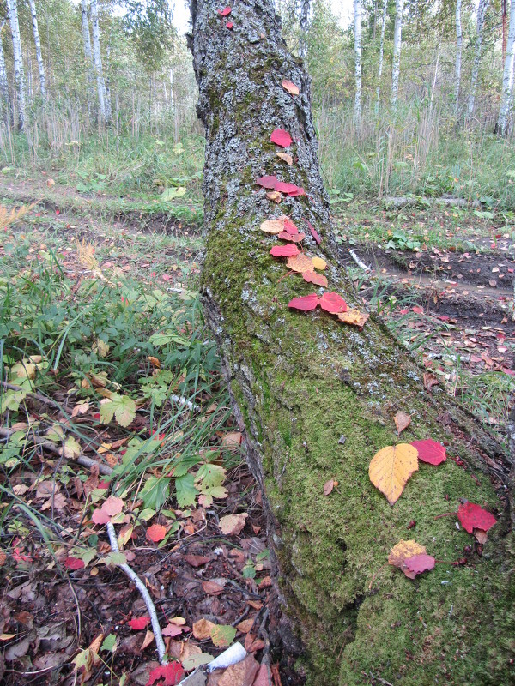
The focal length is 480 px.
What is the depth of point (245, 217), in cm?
101.9
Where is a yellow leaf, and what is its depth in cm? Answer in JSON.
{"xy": [393, 469], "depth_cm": 62.4}
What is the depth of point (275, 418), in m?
0.77
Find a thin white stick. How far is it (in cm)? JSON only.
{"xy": [143, 593], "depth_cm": 83.3}
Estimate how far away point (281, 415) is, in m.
0.76
